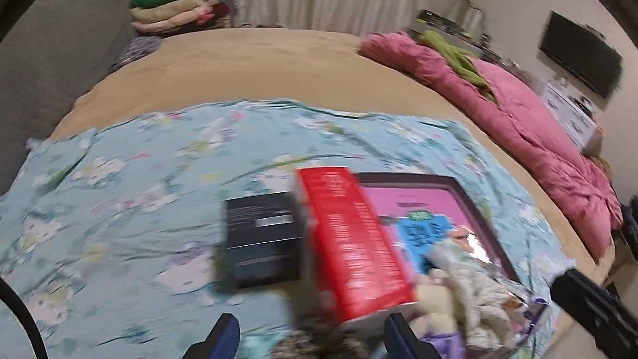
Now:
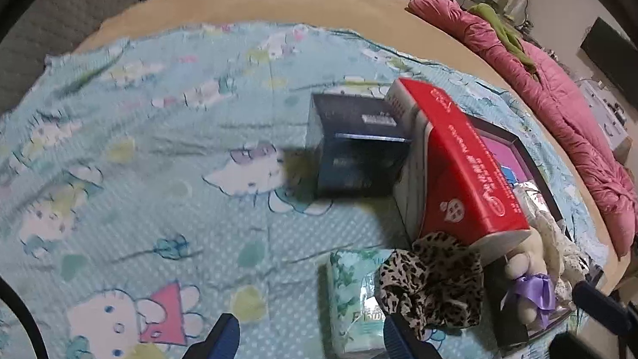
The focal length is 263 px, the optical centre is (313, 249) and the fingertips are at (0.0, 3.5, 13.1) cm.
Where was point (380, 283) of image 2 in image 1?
out of view
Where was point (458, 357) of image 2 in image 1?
out of view
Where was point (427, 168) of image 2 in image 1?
[313, 260]
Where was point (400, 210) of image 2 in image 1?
[307, 291]
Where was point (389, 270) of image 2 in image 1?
[276, 351]
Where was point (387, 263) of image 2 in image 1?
[279, 344]
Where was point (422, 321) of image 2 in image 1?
out of view
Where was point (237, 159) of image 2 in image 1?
[177, 260]
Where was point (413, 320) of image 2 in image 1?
out of view
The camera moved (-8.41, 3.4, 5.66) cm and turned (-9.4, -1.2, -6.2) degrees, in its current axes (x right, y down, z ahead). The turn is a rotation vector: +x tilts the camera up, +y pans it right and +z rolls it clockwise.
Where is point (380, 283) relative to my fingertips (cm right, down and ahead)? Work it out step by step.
Match in image 1: out of view, so can't triangulate
Depth ≈ 16.9 cm
Right of the camera = (x - centre x) × depth / focal length = (380 - 313) × 16.9 / 263 = 4.3 cm
Down from the camera = (y - centre y) × depth / focal length = (283 - 249) × 16.9 / 263 = 2.2 cm
Offset = (right, down, depth) - fingertips = (4.3, 2.2, 16.9) - (0.0, 3.5, 13.1) = (4.3, -1.3, 3.8) cm
Between the fingers? no
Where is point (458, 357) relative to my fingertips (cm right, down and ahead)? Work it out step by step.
Match in image 1: out of view, so can't triangulate
Depth ≈ 18.5 cm
Right of the camera ≈ 12.3 cm
Down from the camera ≈ 9.2 cm
Offset = (right, down, depth) - fingertips = (12.3, 9.2, 18.5) - (0.0, 3.5, 13.1) = (12.3, 5.7, 5.4) cm
Between the fingers? no
